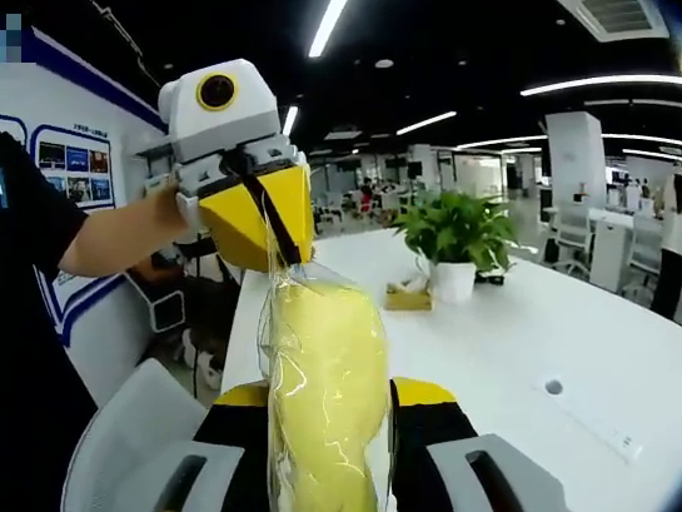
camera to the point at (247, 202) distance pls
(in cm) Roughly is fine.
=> 9cm
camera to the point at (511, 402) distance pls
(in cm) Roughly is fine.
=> 34cm
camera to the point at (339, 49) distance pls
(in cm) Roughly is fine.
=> 233cm
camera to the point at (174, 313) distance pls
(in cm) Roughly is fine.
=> 160cm
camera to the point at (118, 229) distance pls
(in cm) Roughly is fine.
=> 21cm
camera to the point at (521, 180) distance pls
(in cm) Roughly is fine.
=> 450cm
